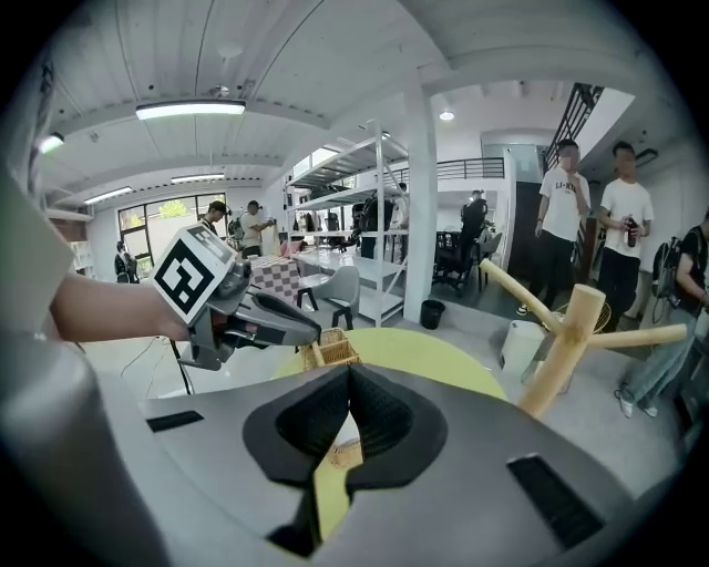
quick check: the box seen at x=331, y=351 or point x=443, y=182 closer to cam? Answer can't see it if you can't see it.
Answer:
The box seen at x=331, y=351.
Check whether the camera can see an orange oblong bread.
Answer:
Nope.
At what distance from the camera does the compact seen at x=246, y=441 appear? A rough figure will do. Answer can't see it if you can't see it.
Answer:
can't see it
